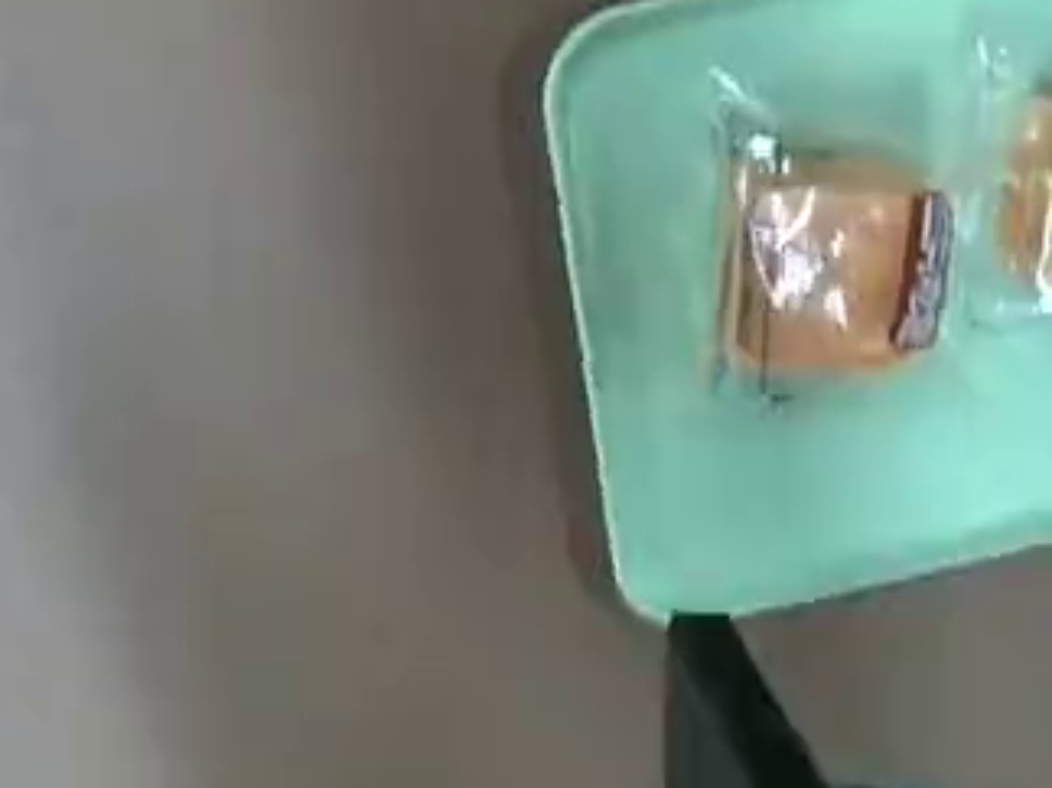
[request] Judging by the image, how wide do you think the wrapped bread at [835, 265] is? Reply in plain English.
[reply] The wrapped bread at [835, 265] is roughly 2.9 in across.
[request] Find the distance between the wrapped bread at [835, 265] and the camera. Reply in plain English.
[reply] The photo places the wrapped bread at [835, 265] at a depth of 17.3 in.
